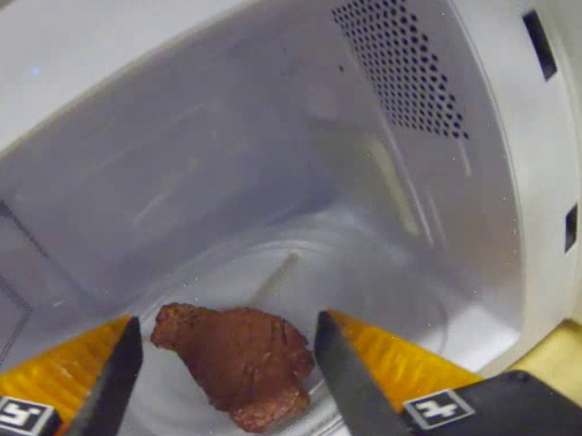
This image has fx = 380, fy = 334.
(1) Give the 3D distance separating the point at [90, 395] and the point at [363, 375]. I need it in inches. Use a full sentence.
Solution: A string stretched from the point at [90, 395] to the point at [363, 375] would measure 3.0 inches.
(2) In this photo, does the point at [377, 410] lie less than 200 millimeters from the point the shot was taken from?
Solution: Yes.
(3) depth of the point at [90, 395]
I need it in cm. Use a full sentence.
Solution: The z-distance from the camera to the point at [90, 395] is 7.5 centimeters.
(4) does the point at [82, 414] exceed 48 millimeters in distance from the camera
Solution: Yes.
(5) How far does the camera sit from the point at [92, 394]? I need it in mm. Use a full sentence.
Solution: The point at [92, 394] has a depth from the camera of 76 millimeters.
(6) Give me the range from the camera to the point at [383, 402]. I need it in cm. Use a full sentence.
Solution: The point at [383, 402] sits 8.3 centimeters from the camera.
